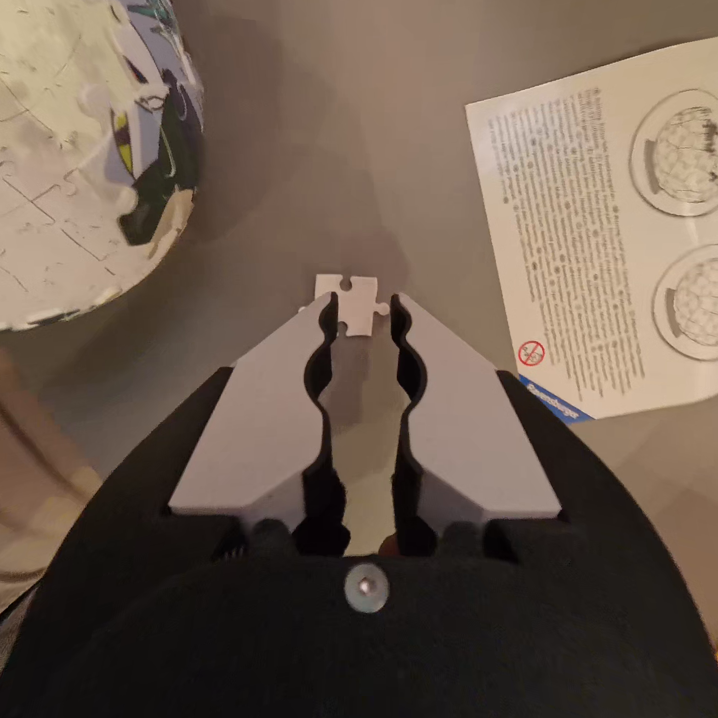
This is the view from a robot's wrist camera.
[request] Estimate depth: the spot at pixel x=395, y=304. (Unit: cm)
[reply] Approximately 12.5 cm
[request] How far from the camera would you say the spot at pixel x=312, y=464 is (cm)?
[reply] Approximately 7.2 cm
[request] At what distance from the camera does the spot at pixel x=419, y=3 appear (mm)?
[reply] Approximately 139 mm
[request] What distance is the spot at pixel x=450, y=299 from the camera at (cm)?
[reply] Approximately 16.6 cm
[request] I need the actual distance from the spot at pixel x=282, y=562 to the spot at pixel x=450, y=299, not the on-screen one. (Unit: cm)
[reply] Approximately 13.5 cm
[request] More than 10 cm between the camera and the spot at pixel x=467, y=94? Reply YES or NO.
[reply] YES
